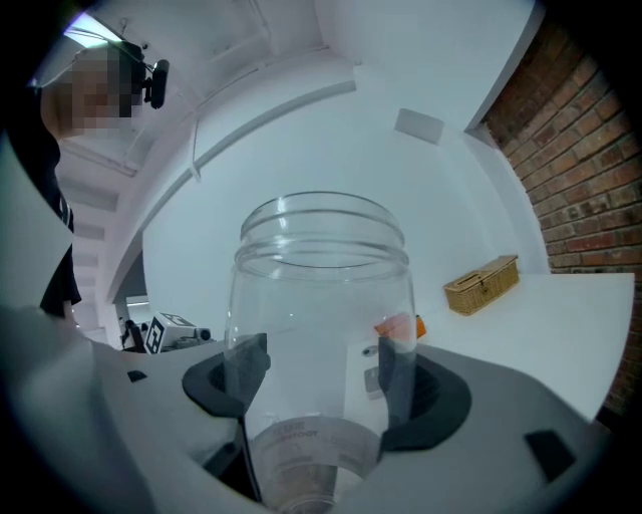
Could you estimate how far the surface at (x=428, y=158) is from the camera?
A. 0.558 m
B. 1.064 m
A.
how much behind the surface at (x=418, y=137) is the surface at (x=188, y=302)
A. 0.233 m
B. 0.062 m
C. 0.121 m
A.
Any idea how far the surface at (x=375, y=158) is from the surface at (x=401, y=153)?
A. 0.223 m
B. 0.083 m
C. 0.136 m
C.
